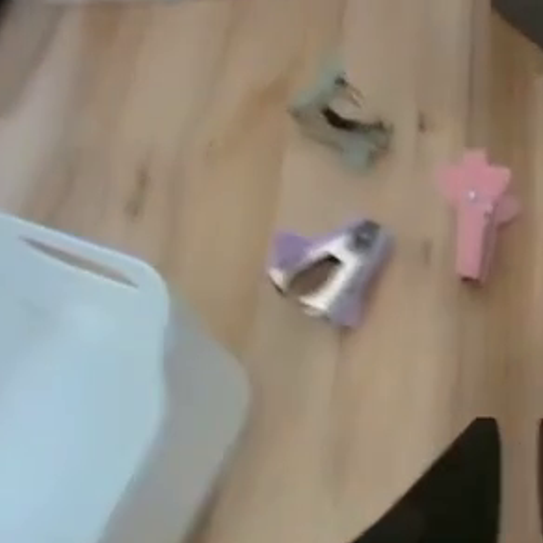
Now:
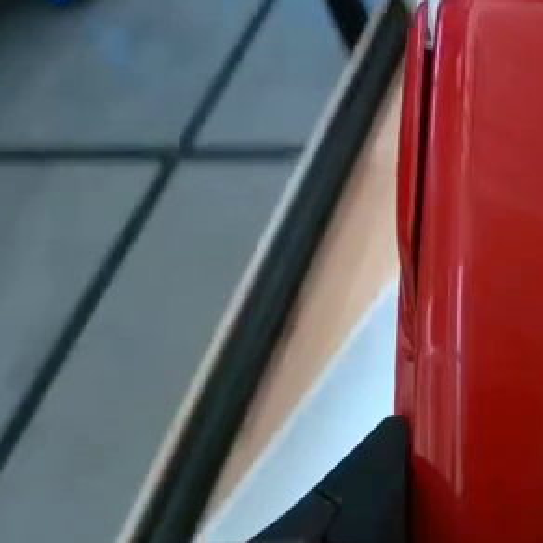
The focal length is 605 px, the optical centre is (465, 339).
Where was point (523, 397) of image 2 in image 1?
moved
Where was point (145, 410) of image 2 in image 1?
out of view
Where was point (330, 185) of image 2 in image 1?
out of view
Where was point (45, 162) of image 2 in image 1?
out of view
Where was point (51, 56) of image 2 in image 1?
out of view
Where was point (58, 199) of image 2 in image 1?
out of view
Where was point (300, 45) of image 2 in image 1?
out of view
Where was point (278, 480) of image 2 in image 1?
out of view
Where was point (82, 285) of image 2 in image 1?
out of view
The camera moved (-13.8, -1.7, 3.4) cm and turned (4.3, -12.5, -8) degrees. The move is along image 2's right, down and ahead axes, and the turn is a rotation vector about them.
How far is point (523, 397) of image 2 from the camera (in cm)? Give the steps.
Match in image 1: it moved, so can't triangulate
Depth ≈ 8.4 cm
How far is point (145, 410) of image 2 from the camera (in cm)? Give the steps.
Match in image 1: out of view, so can't triangulate
Depth ≈ 148.8 cm
